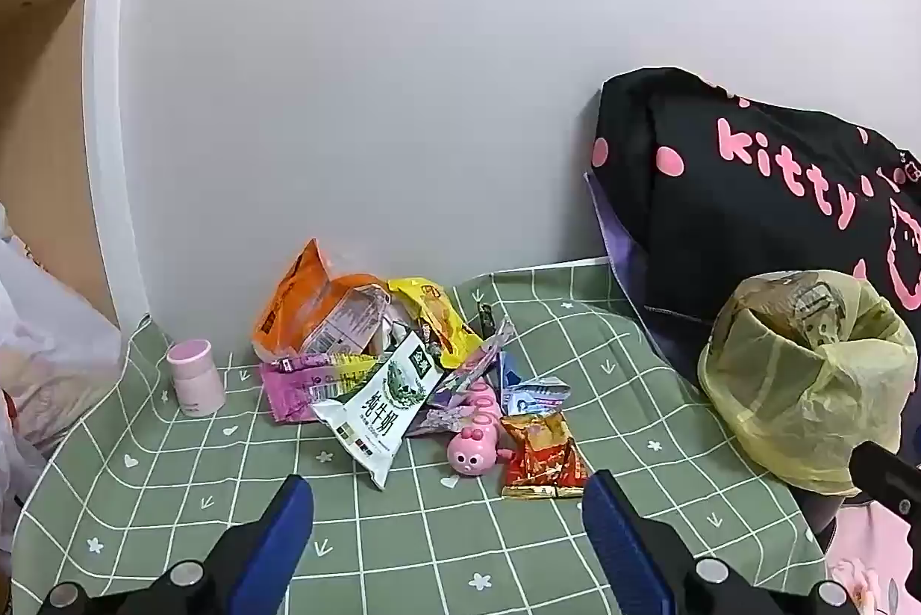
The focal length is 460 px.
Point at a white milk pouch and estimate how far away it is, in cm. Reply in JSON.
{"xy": [383, 407], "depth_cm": 37.4}
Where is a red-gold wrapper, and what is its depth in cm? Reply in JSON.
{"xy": [544, 463], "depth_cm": 34.5}
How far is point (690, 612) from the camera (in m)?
0.06
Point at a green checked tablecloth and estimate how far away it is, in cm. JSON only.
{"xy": [421, 586], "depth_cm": 26.6}
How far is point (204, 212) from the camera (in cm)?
44.2
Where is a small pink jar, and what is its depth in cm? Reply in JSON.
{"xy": [195, 377], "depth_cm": 40.7}
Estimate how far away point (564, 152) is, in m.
0.50
